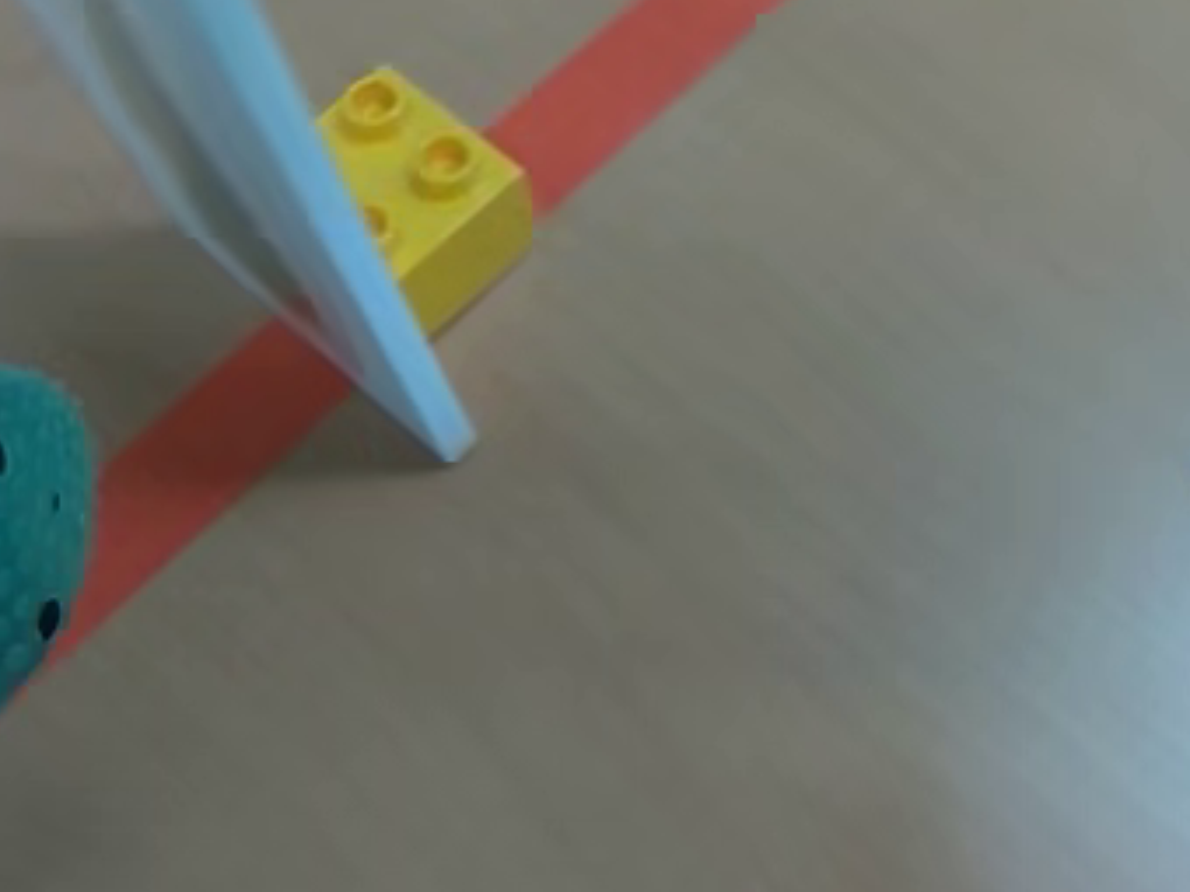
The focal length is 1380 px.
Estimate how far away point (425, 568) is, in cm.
20.8
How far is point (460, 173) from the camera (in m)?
0.207
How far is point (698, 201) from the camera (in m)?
0.230
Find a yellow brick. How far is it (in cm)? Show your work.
Position in the image: (442, 197)
Edge pixels: (375, 74), (491, 282)
Span in the image = √((491 - 375)² + (282 - 74)²) = 238 px
Actual span ≈ 3.8 cm
Distance from the camera = focal length × actual span / span in the image = 1380 × 3.8 / 238 = 22.0 cm
